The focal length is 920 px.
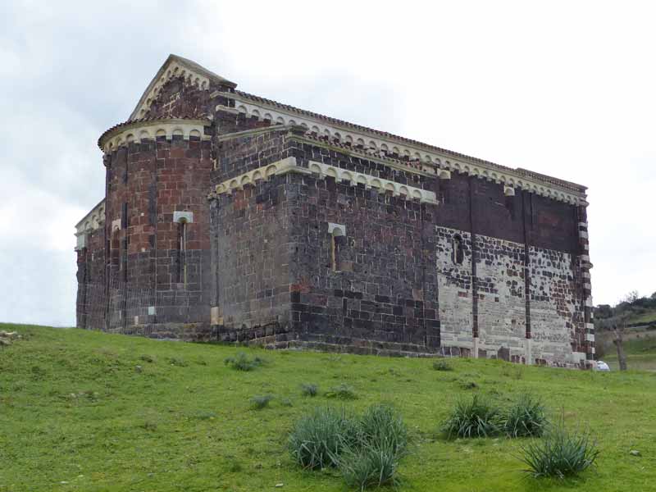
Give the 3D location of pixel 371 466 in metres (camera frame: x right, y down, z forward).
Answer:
(0.67, 3.46, 14.49)

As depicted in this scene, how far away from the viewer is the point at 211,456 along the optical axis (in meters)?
16.5

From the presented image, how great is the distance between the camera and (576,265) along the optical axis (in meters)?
45.4

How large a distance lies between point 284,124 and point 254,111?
1411 mm

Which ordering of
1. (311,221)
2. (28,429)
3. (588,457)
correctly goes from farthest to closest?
1. (311,221)
2. (28,429)
3. (588,457)

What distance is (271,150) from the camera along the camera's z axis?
3111 cm

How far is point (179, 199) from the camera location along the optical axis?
32.6 meters

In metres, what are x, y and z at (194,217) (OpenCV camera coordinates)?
(-4.72, -1.00, 32.75)

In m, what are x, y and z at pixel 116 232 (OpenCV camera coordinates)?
(-7.64, -0.49, 33.31)

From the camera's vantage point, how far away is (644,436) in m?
17.1

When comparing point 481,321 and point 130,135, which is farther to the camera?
point 481,321

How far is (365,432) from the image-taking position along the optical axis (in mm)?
16453

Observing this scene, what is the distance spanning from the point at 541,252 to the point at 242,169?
17.7m

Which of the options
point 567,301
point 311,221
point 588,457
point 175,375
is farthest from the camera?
point 567,301

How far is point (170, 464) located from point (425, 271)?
19.3m

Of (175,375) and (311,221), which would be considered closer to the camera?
(175,375)

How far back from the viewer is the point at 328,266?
30.6 meters

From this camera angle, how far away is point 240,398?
68.8 feet

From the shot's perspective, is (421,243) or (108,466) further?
(421,243)

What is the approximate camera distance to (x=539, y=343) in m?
42.4

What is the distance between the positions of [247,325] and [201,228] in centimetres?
418

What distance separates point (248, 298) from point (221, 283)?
62.4 inches

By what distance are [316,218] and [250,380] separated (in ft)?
29.0
